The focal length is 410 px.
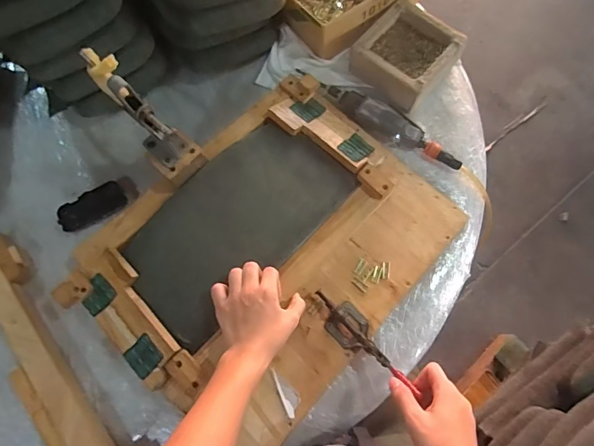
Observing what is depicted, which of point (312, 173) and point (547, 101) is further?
point (547, 101)

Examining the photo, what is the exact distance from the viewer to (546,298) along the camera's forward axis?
4.983ft

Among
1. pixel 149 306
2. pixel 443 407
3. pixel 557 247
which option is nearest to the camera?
pixel 443 407

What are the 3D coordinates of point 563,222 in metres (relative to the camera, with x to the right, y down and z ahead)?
(1.046, -0.007, 1.527)

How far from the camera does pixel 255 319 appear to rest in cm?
56.7

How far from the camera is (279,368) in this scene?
26.34 inches

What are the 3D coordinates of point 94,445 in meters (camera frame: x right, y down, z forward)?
(-0.280, 0.305, 0.636)

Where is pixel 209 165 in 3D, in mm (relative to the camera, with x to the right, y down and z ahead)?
(-141, -98, 681)

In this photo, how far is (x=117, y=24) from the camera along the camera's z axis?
0.653 m

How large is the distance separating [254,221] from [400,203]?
0.260m

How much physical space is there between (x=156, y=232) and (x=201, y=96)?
0.299m

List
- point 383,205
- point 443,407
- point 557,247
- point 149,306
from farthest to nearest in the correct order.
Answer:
point 557,247, point 383,205, point 149,306, point 443,407

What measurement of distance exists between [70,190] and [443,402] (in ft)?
2.292

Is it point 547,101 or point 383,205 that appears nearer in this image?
point 383,205

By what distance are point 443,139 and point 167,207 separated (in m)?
0.518

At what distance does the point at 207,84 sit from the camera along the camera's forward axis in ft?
2.698

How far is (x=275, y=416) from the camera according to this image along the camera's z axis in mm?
642

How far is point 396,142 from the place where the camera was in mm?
754

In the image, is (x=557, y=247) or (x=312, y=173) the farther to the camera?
(x=557, y=247)

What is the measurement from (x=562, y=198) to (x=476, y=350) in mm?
710

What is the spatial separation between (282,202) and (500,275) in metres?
1.143

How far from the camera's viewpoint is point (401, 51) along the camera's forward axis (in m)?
0.778

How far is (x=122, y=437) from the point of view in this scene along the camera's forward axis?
25.90 inches
